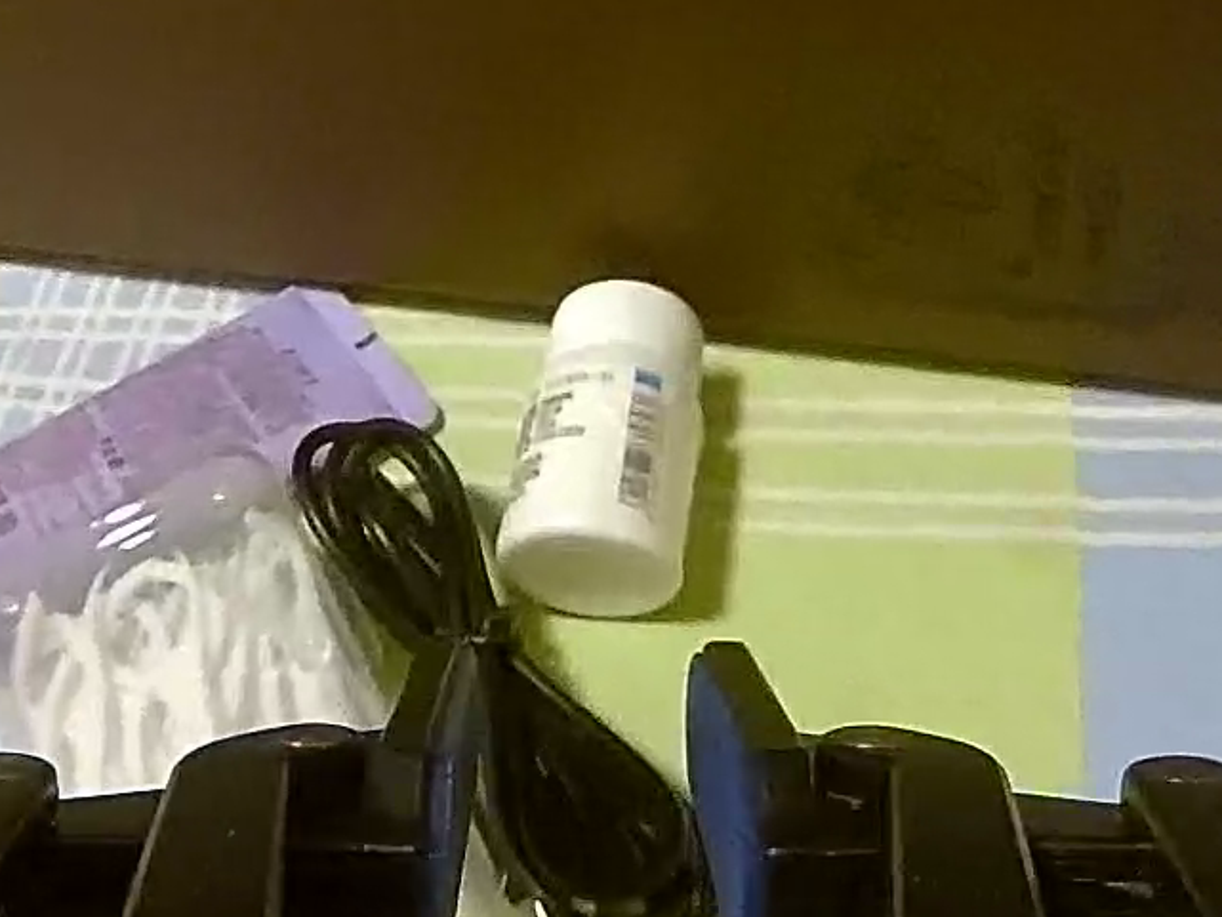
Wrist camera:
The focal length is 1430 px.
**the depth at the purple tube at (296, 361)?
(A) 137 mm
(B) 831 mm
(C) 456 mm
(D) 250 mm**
D

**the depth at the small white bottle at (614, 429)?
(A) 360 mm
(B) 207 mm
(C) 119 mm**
B

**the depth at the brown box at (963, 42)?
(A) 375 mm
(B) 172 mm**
B

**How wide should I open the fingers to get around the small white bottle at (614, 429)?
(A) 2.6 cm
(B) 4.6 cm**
A

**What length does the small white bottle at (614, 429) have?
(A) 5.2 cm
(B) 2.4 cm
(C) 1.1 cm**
A

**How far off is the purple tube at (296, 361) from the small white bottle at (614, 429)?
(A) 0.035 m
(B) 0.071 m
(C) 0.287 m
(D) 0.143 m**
B

